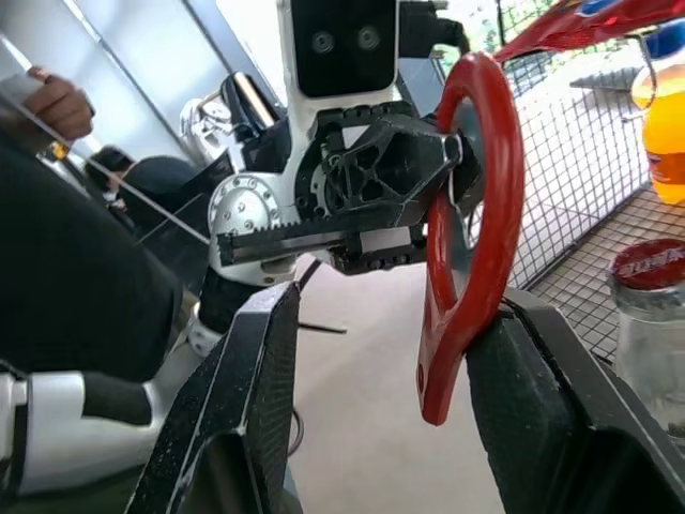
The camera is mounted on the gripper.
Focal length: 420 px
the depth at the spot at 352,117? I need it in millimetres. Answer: Roughly 160 mm
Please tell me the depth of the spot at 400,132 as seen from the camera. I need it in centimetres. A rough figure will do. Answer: Roughly 10 cm
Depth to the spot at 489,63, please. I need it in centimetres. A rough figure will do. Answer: Roughly 7 cm
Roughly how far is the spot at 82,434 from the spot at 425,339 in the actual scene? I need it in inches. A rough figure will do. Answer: Roughly 10 in
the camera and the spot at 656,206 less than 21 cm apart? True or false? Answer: False
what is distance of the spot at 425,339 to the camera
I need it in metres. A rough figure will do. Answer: Roughly 0.10 m
